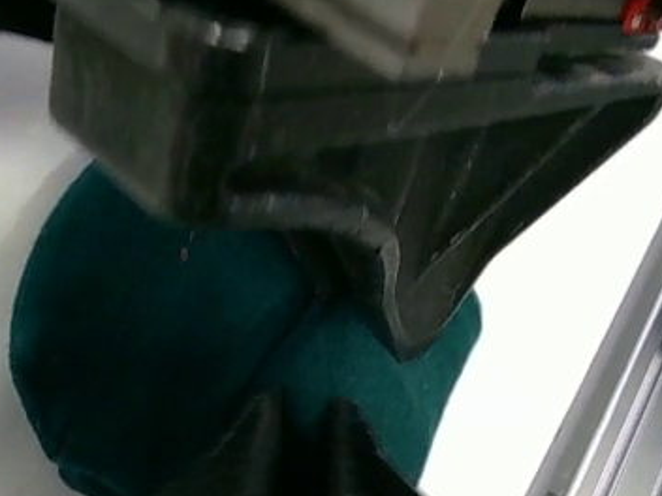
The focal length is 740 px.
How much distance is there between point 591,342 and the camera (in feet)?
0.852

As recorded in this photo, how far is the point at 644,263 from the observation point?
29.1cm

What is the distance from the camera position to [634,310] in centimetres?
28.0

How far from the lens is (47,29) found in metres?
0.091

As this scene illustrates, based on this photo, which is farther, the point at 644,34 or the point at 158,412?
the point at 158,412

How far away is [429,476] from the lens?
202mm

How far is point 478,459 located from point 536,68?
153 mm

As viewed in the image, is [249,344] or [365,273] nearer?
[365,273]

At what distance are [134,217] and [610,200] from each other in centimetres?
19.8

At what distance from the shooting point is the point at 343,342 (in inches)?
5.99

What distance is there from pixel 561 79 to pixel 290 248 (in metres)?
0.083

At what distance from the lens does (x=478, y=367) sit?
0.222 metres

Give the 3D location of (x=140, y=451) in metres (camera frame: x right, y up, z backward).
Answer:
(-0.037, -0.040, -0.141)

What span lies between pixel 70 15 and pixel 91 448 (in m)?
0.096

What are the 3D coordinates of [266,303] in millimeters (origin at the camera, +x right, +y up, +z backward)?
(-14, -12, -162)

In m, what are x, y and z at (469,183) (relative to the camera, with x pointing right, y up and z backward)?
(0.022, 0.010, -0.120)

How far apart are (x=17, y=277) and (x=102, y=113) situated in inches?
3.74

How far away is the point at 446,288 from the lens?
14.2 cm

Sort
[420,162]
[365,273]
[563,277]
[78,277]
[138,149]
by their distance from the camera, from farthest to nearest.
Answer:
1. [563,277]
2. [78,277]
3. [365,273]
4. [420,162]
5. [138,149]

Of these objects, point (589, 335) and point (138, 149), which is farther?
point (589, 335)

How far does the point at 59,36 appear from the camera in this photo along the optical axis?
65mm

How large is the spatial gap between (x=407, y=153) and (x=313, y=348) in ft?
0.236

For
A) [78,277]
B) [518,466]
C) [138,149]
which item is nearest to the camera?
[138,149]
